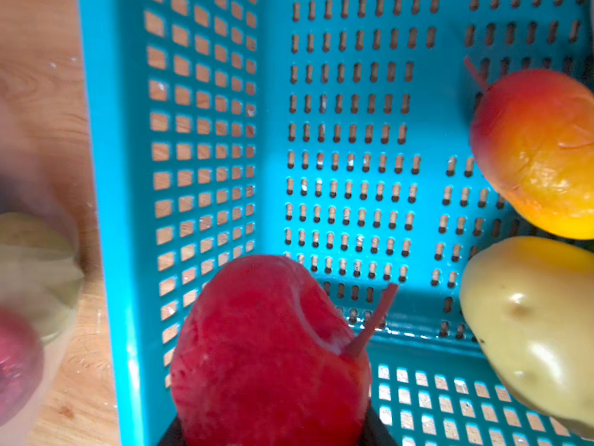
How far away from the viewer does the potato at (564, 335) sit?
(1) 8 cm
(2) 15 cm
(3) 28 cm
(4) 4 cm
2
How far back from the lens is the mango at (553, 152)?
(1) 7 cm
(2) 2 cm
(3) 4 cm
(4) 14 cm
4
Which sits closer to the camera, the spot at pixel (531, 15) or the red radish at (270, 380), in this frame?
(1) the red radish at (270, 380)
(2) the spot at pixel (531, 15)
1
